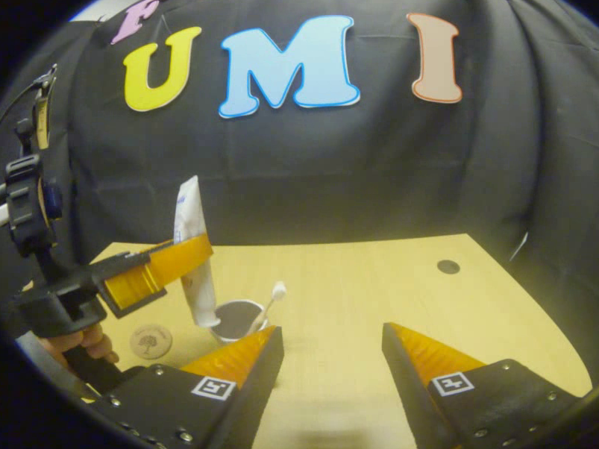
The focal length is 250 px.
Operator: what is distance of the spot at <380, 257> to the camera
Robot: 0.51 meters
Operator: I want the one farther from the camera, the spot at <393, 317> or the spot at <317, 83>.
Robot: the spot at <317, 83>
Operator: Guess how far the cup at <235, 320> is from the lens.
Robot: 0.31 meters
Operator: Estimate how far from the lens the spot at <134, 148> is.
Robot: 0.60 meters
